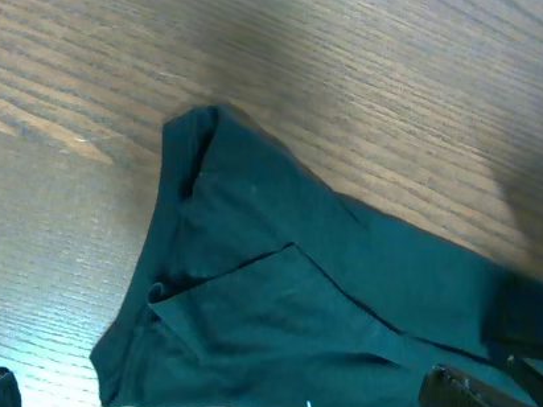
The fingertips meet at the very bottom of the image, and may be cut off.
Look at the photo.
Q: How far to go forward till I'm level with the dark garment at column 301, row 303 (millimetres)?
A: 173
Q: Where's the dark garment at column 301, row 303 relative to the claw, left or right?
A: right
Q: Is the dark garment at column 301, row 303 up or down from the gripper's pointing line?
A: down
